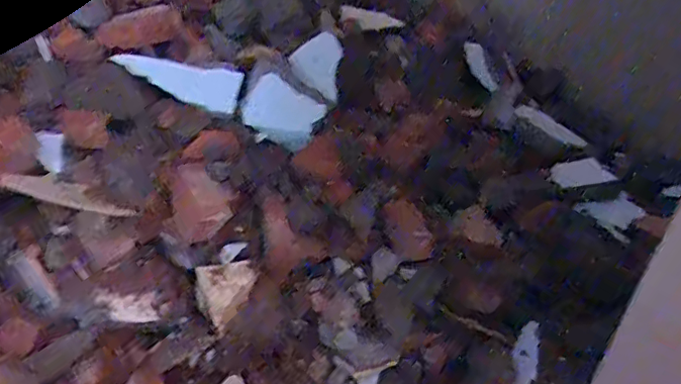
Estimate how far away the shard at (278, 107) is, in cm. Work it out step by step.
Edge pixels: (245, 97), (310, 138)
Physical size ≈ 10.5 cm
Apparent size = √((310 − 245)² + (138 − 97)²) = 77 px
Focal length ≈ 560 px
Distance from the camera = focal length × physical size / apparent size = 560 × 10.5 / 77 = 76.4 cm
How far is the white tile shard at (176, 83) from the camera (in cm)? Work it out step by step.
Edge pixels: (109, 59), (239, 89)
Physical size ≈ 17.1 cm
Apparent size = √((239 − 109)² + (89 − 59)²) = 133 px
Distance from the camera = focal length × physical size / apparent size = 560 × 17.1 / 133 = 72.0 cm
